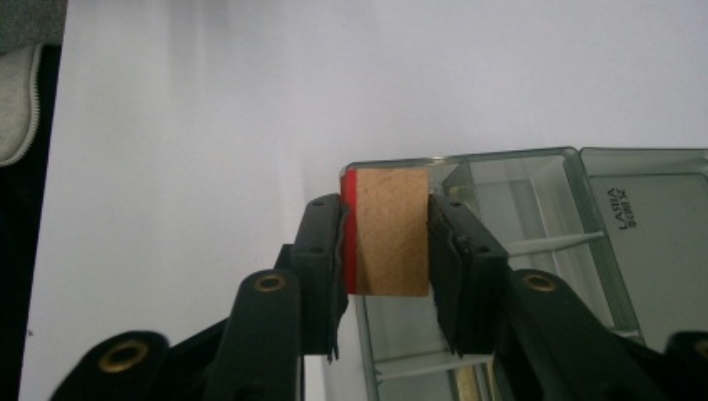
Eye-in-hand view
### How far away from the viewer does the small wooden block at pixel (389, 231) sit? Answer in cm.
I'd estimate 8.6 centimetres.

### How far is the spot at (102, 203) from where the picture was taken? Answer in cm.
The spot at (102, 203) sits about 20.0 centimetres away.

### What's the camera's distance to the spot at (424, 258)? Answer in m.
Roughly 0.086 metres.

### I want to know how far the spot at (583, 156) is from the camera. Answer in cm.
Estimated at 21.0 centimetres.

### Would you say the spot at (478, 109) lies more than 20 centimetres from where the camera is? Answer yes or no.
yes

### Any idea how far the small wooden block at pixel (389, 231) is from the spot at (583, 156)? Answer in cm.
It's about 17.9 centimetres.

